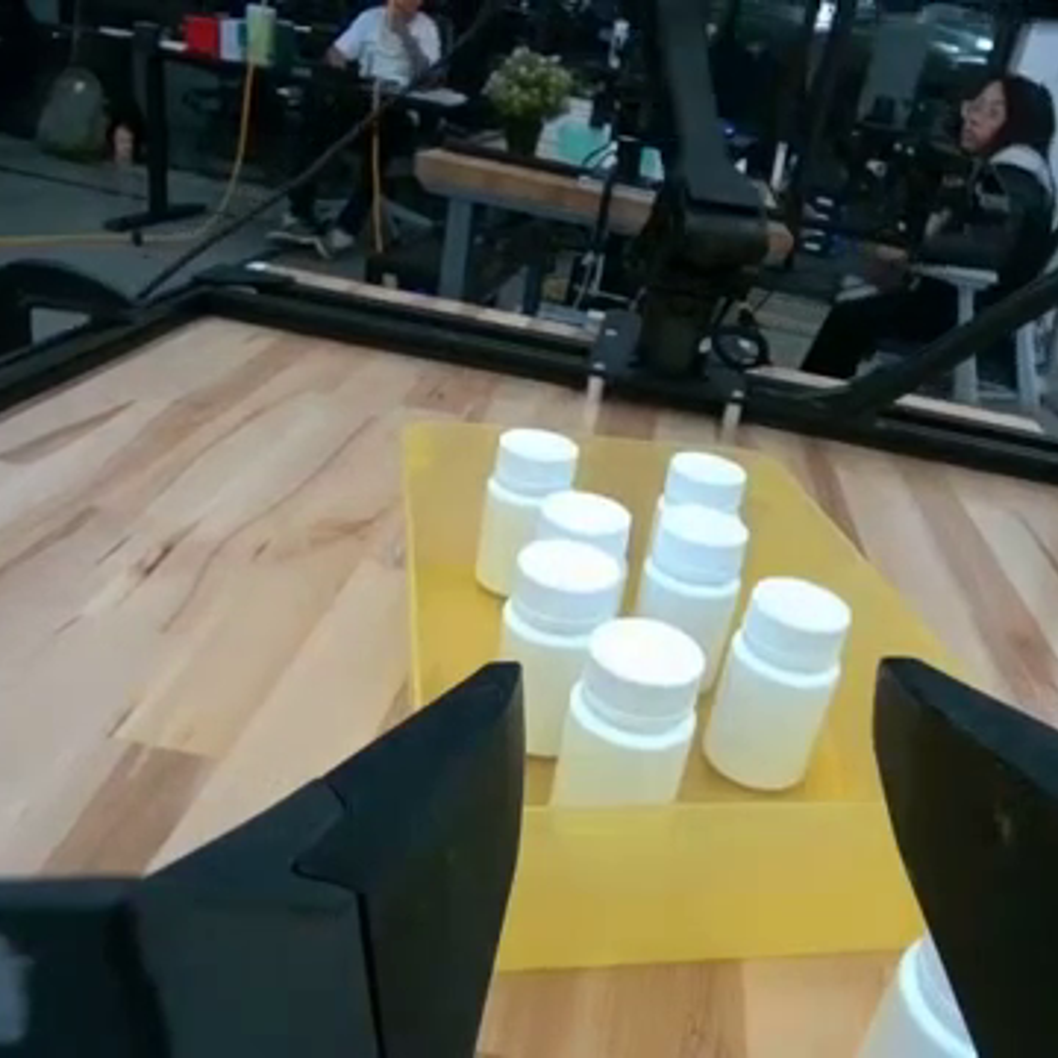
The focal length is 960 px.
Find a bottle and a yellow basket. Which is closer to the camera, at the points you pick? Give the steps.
Bottle: at (783, 650), depth ~ 32.5 cm
Yellow basket: at (730, 877), depth ~ 25.7 cm
Comparison: 25.7 < 32.5
Answer: yellow basket
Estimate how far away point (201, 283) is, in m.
0.737
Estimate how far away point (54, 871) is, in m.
0.265
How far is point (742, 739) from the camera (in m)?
0.344
